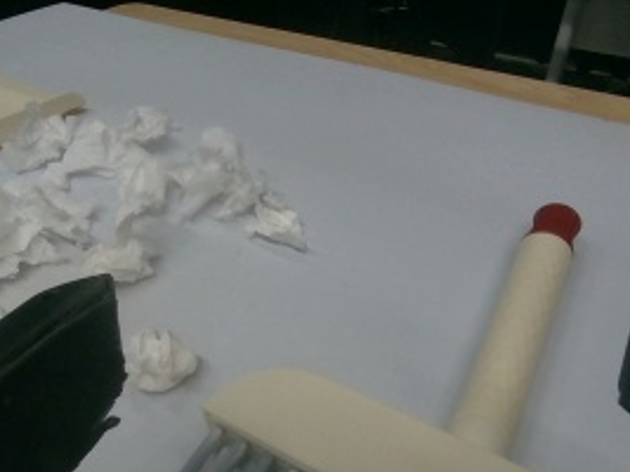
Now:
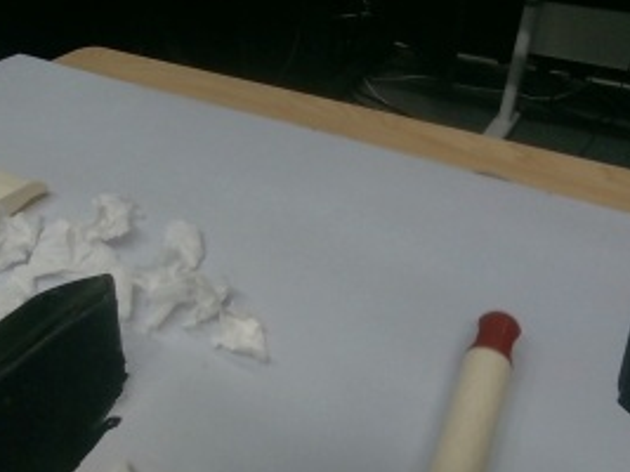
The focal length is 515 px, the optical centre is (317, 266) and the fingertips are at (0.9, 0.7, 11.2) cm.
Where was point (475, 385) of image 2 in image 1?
[534, 263]
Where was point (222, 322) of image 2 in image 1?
[259, 212]
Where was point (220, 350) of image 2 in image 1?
[255, 239]
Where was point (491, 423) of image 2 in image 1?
[553, 297]
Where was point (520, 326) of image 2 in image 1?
[581, 219]
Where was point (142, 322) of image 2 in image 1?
[175, 212]
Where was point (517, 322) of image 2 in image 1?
[579, 214]
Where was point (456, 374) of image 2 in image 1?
[511, 259]
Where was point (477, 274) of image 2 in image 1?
[530, 183]
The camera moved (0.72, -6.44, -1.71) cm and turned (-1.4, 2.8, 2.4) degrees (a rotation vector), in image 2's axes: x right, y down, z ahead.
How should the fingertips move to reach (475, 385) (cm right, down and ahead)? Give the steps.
In image 1: (534, 263)
Lens distortion: small
Corrected for the turn = (534, 263) rotated by (1.4, -2.8, -2.4) degrees = (505, 242)
Shift in y = 242 - 385 = -143 px
Pixels from centre = 242 - 266 = -24 px
Depth = (focal length × move down - pixels from centre × move ahead) / shift = (515 × (-6.44) - (-24) × (-1.71)) / (-143) = (-3316.6 - 41.04) / (-143) = -3357.64 / (-143) = 23.5 cm
Right of the camera = (x - centre x) × depth / focal length = (475 - 317) × 23.5 / 515 = 7.2 cm
Down from the camera = (y - centre y) × depth / focal length = (385 - 266) × 23.5 / 515 = 5.4 cm
From the fingertips = (right, down, depth) - fingertips = (7.2, 5.4, 23.5) - (0.9, 0.7, 11.2) = (6.3, 4.7, 12.3) cm
Would closing now pinch that exact spot? no
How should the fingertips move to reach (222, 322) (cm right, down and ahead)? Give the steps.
In image 1: (259, 212)
Lens distortion: small
Corrected for the turn = (259, 212) rotated by (1.4, -2.8, -2.4) degrees = (231, 202)
Shift in y = 202 - 322 = -120 px
Pixels from centre = 202 - 266 = -64 px
Depth = (focal length × move down - pixels from centre × move ahead) / shift = (515 × (-6.44) - (-64) × (-1.71)) / (-120) = (-3316.6 - 109.44) / (-120) = -3426.04 / (-120) = 28.6 cm
Right of the camera = (x - centre x) × depth / focal length = (222 - 317) × 28.6 / 515 = -5.3 cm
Down from the camera = (y - centre y) × depth / focal length = (322 - 266) × 28.6 / 515 = 3.1 cm
From the fingertips = (right, down, depth) - fingertips = (-5.3, 3.1, 28.6) - (0.9, 0.7, 11.2) = (-6.2, 2.4, 17.4) cm
Would closing now pinch that exact spot? no
